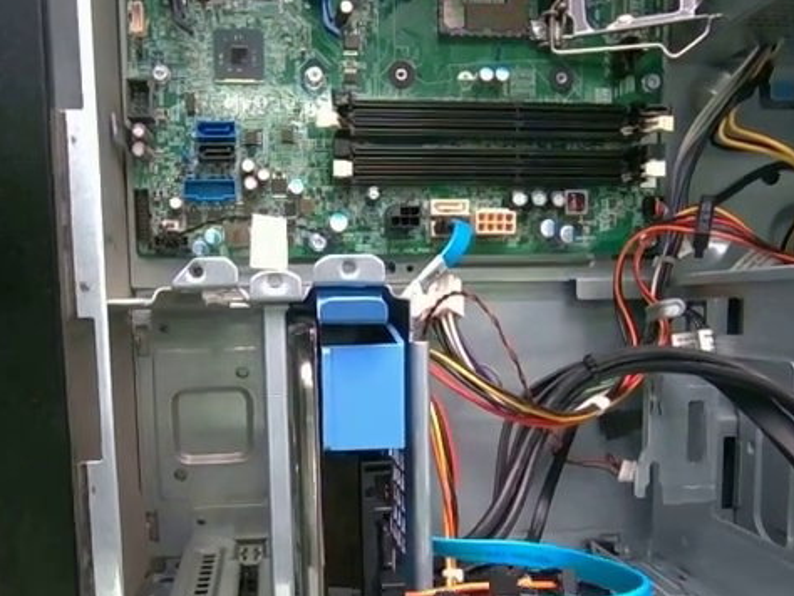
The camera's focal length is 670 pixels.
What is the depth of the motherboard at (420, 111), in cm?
30.7
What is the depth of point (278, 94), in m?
0.300
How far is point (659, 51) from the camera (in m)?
0.310
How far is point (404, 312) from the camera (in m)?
0.174
